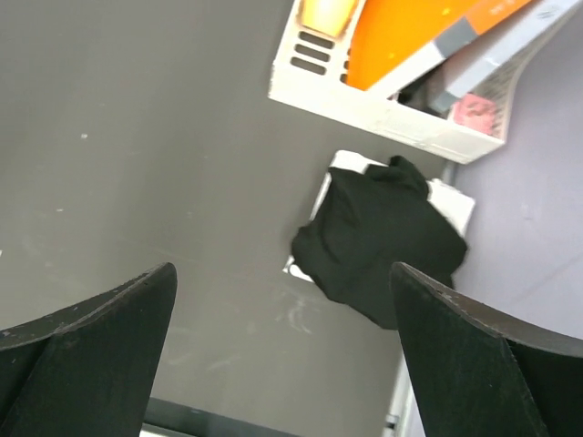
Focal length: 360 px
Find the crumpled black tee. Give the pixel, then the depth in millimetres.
(378,241), 431 mm
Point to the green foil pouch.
I can't tell, because I don't see any green foil pouch.
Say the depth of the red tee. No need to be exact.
I can't see the red tee here.
